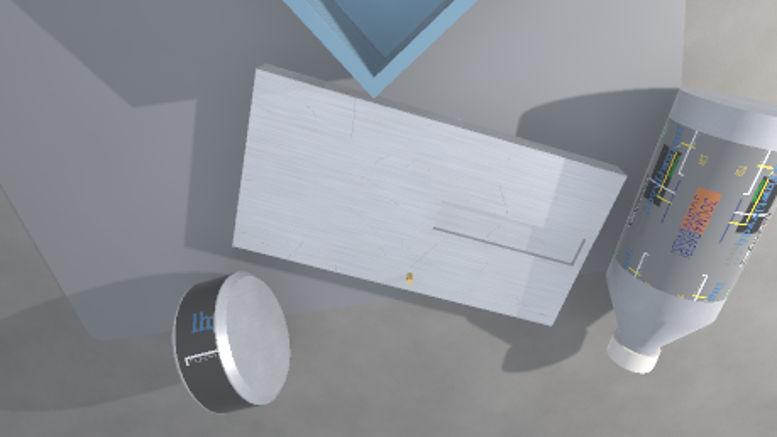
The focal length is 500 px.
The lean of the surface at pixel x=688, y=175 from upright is 38 degrees.
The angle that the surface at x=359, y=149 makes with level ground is 0 degrees.
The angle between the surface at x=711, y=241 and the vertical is 79 degrees.
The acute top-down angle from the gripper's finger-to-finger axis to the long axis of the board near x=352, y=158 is 16 degrees.
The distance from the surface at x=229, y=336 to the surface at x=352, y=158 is 5 inches.
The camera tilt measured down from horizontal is 65 degrees.
